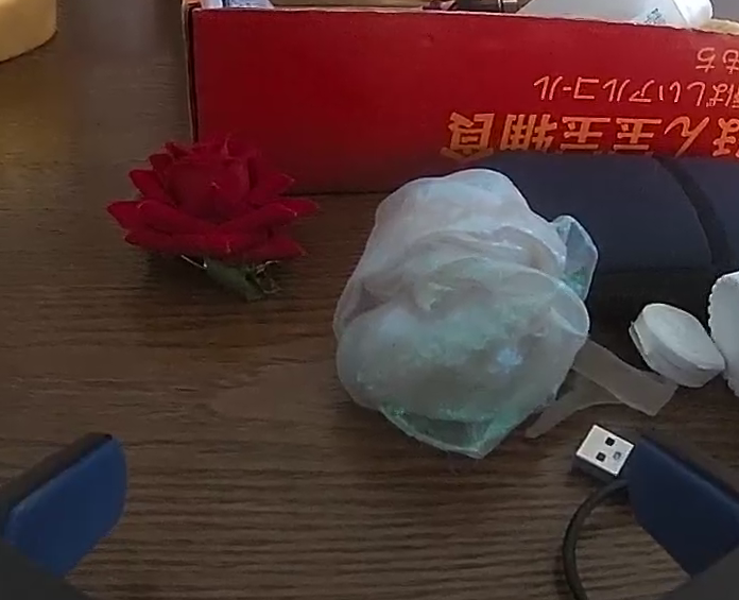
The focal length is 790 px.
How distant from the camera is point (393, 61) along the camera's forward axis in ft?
0.821

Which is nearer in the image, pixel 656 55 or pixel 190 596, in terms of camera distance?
pixel 190 596

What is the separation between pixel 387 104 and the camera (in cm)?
26.1

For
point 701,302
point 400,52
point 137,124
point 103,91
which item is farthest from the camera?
point 103,91

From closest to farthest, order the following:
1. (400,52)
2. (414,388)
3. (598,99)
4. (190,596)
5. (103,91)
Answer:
(190,596)
(414,388)
(400,52)
(598,99)
(103,91)

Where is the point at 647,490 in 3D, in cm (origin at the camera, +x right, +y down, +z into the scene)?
(4.7, 3.3, 12.6)

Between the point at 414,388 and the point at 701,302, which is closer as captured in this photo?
the point at 414,388

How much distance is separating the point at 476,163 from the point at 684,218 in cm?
7.1

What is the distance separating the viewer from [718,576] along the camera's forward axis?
0.075 meters

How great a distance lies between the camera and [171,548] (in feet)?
0.550

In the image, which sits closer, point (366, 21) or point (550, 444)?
point (550, 444)

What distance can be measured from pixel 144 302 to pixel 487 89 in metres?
0.133

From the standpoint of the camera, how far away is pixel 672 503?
11.7 cm

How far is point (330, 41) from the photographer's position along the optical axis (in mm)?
243

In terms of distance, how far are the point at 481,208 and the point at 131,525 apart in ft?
0.361

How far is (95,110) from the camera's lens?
334 millimetres

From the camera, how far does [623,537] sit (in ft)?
0.575

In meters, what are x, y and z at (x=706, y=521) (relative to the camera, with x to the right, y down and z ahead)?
(0.049, 0.033, 0.106)

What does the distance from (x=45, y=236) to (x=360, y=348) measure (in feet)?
0.438

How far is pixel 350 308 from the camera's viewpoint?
191mm

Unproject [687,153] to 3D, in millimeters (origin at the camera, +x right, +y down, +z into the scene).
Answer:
(126, -57, 294)

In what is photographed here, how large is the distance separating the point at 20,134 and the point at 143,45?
11.2cm

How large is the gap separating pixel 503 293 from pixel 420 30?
4.35 inches
